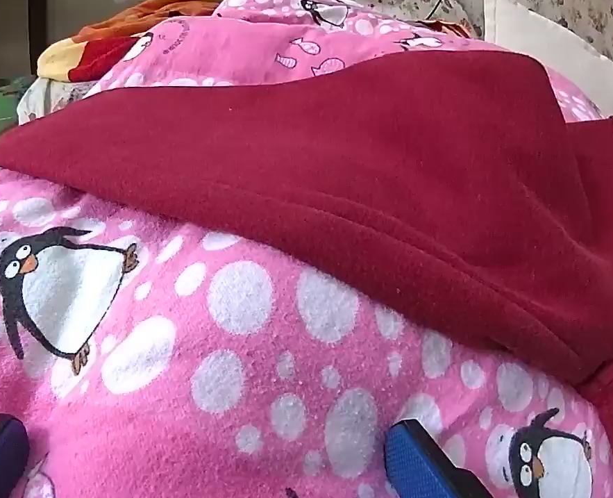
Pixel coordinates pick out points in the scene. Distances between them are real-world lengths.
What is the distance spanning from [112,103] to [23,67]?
1.718 m

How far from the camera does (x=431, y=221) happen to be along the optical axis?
145mm

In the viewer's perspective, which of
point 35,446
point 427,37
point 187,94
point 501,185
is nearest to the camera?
point 35,446

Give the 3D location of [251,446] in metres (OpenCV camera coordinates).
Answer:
(-0.011, 0.043, 0.086)

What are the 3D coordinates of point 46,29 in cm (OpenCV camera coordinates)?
(-94.3, -91.5, 129.5)

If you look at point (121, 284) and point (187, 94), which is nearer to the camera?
point (121, 284)

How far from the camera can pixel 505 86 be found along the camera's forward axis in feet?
0.521

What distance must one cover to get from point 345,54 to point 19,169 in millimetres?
202

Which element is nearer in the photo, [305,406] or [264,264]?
[305,406]

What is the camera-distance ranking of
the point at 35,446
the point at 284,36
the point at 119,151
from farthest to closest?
the point at 284,36 → the point at 119,151 → the point at 35,446

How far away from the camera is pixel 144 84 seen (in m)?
0.251

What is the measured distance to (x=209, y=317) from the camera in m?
0.105

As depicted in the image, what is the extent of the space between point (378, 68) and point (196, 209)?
108mm

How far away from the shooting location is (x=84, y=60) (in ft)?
1.158

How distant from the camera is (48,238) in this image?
0.423 ft

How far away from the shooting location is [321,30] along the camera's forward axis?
0.886 ft

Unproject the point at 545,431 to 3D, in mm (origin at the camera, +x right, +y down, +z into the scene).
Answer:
(88, 58, 124)

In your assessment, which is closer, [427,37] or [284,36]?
[284,36]

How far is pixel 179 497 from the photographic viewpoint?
0.073m

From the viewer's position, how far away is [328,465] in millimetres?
90

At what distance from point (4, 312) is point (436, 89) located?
175 millimetres

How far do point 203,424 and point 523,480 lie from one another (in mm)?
104

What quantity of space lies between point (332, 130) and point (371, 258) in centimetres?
7.7
